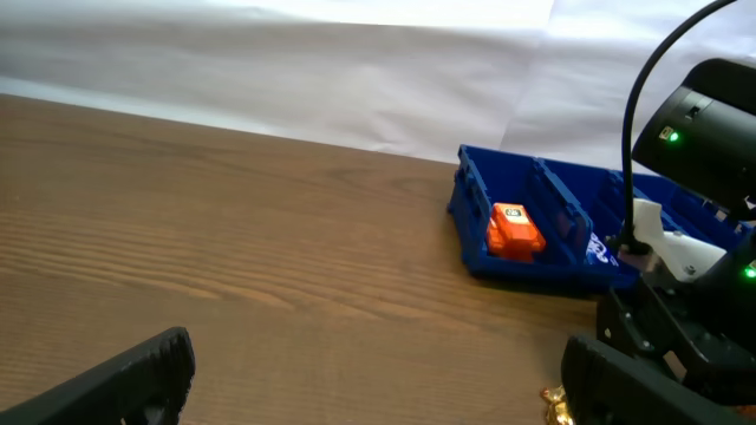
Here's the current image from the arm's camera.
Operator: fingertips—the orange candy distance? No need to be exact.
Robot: The gap between the jaw tips and the orange candy is about 0.33 m.
